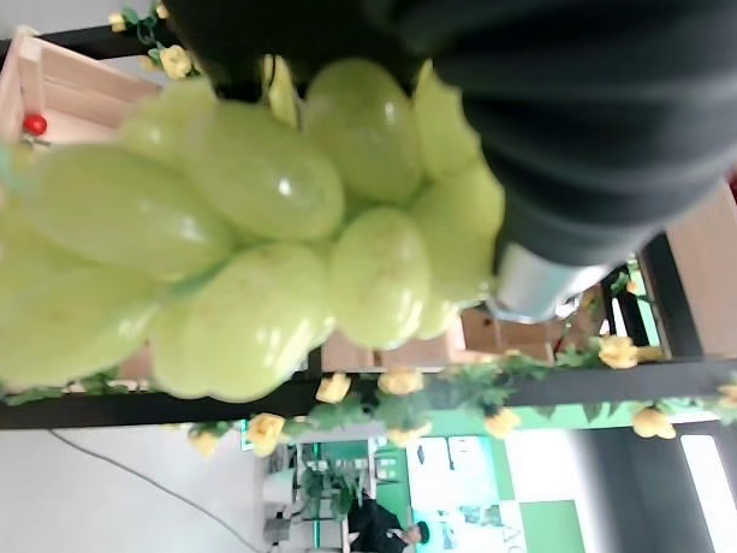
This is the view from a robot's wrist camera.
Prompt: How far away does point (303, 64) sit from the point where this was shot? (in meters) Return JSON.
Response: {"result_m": 0.092}

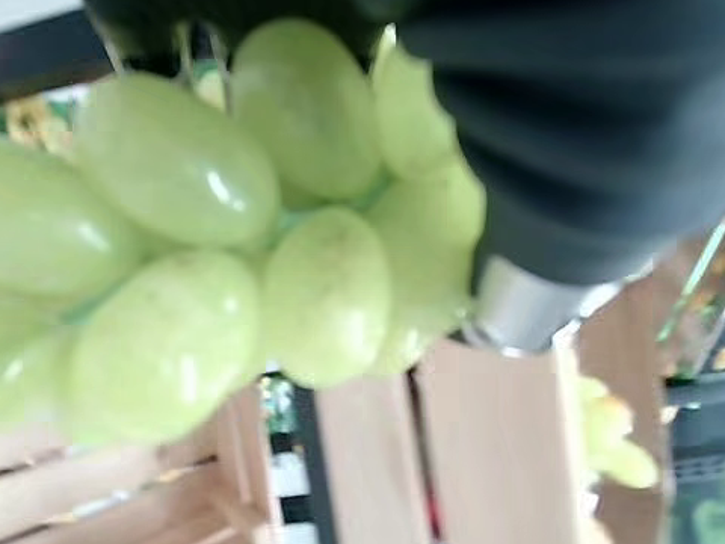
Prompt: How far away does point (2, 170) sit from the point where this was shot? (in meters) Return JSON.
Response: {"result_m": 0.073}

